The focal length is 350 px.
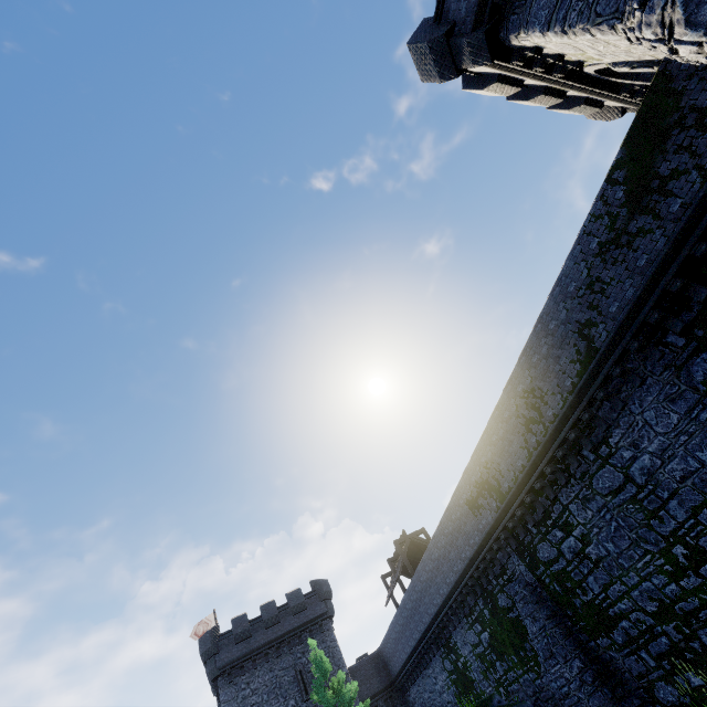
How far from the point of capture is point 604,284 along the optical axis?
11.1m

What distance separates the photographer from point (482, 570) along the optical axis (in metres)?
19.2

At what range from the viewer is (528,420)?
14.4 metres

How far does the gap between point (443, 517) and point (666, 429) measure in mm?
13091

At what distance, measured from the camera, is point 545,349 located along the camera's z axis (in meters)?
13.3

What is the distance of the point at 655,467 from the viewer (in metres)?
11.1

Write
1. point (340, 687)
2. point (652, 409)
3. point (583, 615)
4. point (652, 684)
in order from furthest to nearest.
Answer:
point (340, 687) > point (583, 615) > point (652, 684) > point (652, 409)

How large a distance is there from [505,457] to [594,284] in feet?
27.1

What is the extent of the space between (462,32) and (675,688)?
2197cm

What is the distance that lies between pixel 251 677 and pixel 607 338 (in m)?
36.1

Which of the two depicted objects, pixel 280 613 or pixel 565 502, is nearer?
pixel 565 502

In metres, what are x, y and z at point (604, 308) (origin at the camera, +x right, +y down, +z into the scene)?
(7.99, -1.42, 11.23)

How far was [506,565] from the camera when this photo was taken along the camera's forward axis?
17.5 metres

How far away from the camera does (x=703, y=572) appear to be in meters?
10.4

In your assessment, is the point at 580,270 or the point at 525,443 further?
the point at 525,443

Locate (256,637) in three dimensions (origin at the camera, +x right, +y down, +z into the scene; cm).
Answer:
(-836, 2461, 3058)

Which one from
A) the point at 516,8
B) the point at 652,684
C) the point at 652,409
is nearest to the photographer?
the point at 516,8

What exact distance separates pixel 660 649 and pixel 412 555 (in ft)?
68.0

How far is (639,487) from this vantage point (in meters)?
11.6

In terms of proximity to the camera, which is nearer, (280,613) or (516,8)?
(516,8)

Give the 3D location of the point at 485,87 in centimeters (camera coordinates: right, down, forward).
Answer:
(482, -971, 1291)

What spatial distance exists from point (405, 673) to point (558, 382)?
3030 cm

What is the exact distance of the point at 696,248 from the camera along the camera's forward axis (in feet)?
30.1
